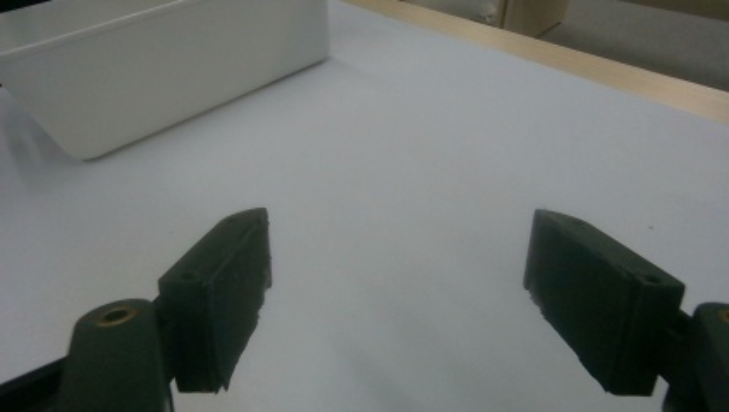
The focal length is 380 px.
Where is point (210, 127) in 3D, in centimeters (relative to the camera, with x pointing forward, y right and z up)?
(33.1, -13.6, 7.0)

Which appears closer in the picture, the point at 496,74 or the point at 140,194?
the point at 140,194

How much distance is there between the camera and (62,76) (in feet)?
0.868

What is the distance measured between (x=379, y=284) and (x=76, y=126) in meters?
0.265

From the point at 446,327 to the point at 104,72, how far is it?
11.83 inches

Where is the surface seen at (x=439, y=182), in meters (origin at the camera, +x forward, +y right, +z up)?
(0.262, 0.053, 0.016)

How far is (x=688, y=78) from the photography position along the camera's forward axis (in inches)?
59.70

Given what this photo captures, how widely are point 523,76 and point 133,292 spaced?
362 mm

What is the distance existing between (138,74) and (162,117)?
40mm

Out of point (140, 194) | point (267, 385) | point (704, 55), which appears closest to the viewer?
point (267, 385)

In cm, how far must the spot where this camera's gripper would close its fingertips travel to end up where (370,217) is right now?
13.2

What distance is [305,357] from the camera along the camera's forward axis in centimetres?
18.3

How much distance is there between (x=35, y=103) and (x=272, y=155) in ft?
0.555

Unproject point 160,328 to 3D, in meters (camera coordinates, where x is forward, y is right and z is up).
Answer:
(0.065, -0.036, -0.022)

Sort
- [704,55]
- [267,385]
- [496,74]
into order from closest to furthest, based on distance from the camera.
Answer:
[267,385], [496,74], [704,55]

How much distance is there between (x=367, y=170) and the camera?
10.87 inches

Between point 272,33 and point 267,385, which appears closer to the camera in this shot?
point 267,385

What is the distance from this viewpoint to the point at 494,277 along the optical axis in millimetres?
207

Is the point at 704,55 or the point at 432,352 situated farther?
the point at 704,55

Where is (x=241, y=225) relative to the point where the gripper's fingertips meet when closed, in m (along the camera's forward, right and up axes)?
(-0.027, -0.037, 0.002)

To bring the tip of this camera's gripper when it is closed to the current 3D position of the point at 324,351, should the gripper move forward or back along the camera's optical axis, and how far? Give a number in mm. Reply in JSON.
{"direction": "forward", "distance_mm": 73}

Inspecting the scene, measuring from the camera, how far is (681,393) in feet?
0.207

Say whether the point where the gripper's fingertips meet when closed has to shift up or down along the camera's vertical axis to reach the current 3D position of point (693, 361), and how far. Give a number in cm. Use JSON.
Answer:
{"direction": "down", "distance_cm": 1.9}

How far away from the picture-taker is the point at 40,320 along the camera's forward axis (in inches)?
8.21

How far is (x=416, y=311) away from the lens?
19.7 centimetres

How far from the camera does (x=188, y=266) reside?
6.9 centimetres

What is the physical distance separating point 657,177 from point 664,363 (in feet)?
0.772
